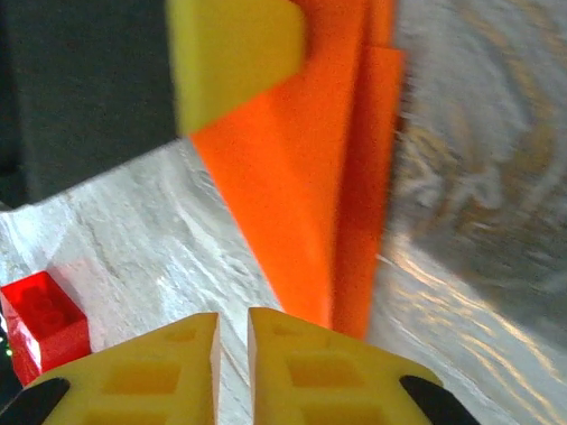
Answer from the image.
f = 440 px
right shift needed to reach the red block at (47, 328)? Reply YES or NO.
NO.

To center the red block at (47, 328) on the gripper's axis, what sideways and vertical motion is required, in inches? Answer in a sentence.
It's 4.4 in to the left and 5.2 in down in the gripper's frame.

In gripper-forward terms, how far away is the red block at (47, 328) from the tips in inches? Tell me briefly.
Approx. 5.1 in.

